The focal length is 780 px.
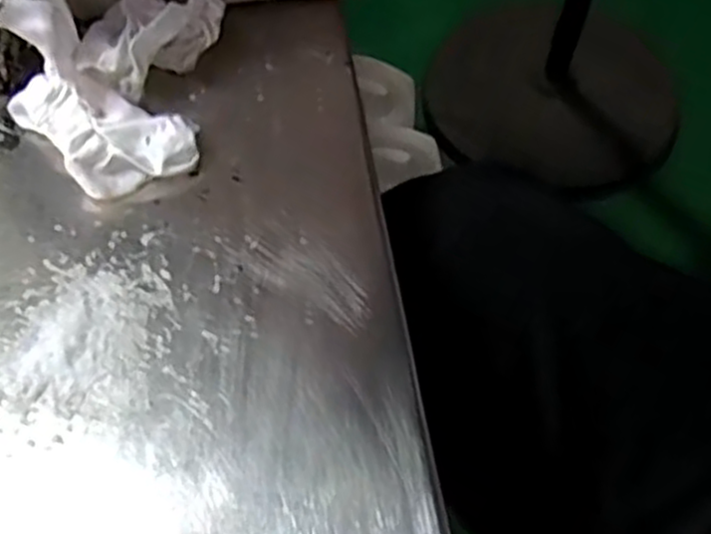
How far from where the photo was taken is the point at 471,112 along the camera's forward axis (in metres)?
1.251

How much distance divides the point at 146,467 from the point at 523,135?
1.091 meters

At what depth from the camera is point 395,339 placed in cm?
29.0

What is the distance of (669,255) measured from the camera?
125.1cm

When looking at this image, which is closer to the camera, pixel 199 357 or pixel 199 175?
pixel 199 357

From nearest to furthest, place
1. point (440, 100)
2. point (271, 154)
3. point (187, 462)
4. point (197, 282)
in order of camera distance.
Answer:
point (187, 462) → point (197, 282) → point (271, 154) → point (440, 100)

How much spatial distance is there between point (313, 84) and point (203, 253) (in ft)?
0.333

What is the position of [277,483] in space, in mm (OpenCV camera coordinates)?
(-26, 72, 256)

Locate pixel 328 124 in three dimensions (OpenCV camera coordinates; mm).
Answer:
(-12, -62, 341)

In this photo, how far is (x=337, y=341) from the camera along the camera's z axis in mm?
287

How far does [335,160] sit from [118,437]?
0.465 ft

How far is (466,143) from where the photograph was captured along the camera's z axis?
1.274 metres

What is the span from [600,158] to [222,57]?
1.020m

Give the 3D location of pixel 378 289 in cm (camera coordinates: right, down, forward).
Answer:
(0.9, 0.9, 29.9)

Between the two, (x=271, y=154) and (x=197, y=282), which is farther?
(x=271, y=154)

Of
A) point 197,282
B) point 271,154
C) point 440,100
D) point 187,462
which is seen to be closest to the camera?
point 187,462

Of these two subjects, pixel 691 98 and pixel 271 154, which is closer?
pixel 271 154

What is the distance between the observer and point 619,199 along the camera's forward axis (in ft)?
4.156

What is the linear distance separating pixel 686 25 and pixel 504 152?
1.455ft

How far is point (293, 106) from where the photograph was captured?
349 millimetres

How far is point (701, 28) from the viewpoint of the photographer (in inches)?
56.23

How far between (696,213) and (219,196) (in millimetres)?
1110

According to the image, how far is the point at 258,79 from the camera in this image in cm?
36.0
